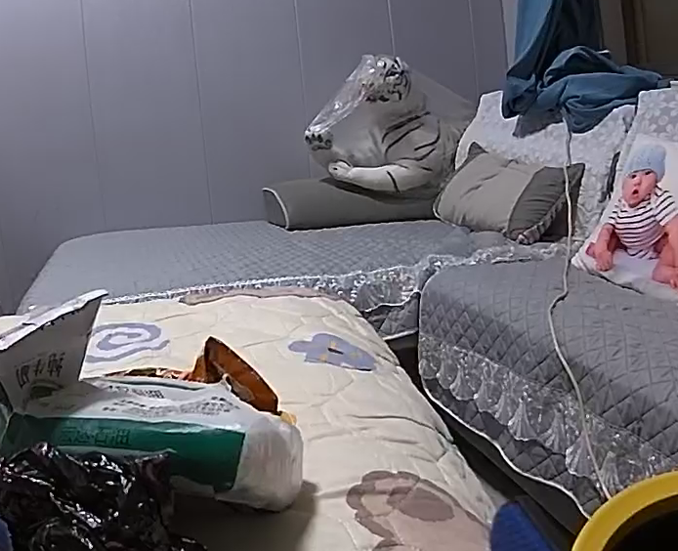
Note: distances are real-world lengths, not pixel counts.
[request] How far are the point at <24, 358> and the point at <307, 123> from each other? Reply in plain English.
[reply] I get 82.5 inches.
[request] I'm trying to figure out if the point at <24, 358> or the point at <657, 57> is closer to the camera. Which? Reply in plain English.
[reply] The point at <24, 358>, it seems.
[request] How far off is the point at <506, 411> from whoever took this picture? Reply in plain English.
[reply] Around 42.6 inches.
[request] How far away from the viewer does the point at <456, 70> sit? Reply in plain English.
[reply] 97.1 inches or so.
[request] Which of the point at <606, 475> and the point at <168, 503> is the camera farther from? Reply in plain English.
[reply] It would be the point at <606, 475>.
